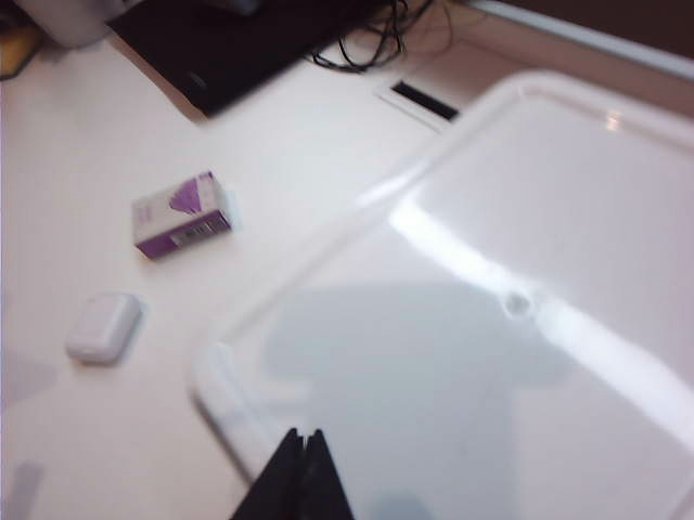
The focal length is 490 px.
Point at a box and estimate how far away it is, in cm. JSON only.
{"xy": [180, 213], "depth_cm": 41.0}
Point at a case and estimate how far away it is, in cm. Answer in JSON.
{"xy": [103, 326], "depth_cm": 36.2}
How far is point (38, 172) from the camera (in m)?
0.563
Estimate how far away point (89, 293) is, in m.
0.420
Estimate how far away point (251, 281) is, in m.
0.383
